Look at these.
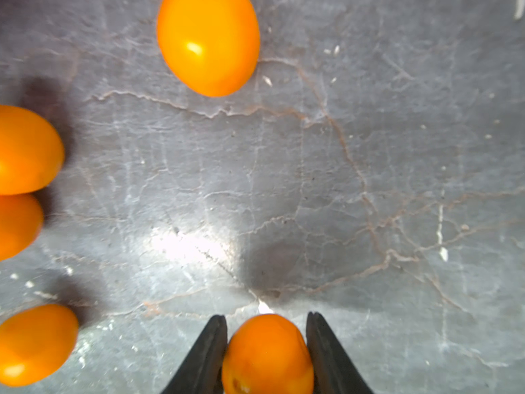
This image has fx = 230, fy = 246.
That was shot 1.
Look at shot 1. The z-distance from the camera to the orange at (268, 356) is 7.5 cm.
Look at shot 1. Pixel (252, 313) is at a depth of 11.7 cm.
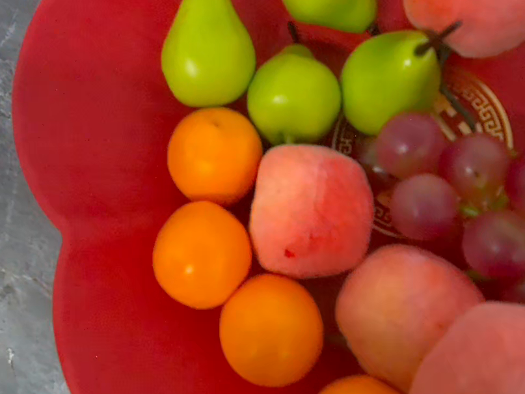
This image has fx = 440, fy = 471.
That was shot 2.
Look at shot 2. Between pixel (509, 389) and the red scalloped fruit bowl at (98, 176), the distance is 12.5 cm.
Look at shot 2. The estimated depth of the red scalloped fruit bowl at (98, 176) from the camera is 14.3 cm.
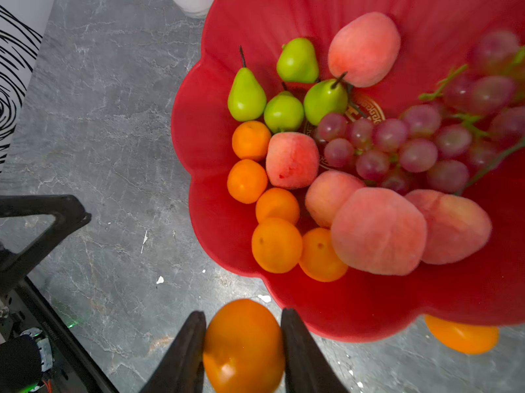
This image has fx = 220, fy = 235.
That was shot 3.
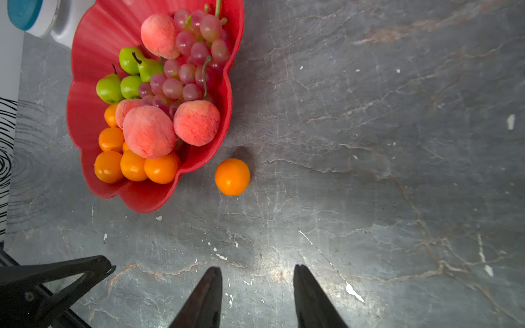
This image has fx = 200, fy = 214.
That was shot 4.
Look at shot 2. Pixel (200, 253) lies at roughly 13.0 cm from the camera.
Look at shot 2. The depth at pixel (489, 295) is 12.9 cm.
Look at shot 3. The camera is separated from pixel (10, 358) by 22.7 cm.
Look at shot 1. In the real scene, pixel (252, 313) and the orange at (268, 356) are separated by 4.4 cm, point to point.
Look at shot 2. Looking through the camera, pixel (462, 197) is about 12.9 cm away.
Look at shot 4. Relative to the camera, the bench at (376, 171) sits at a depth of 15.5 cm.
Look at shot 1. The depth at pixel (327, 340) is 7.5 cm.
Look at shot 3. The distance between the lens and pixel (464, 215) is 12.0 cm.
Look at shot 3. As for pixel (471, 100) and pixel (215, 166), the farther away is pixel (215, 166).
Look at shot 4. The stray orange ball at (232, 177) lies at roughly 17.3 cm from the camera.
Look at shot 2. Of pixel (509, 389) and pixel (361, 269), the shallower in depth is pixel (509, 389).
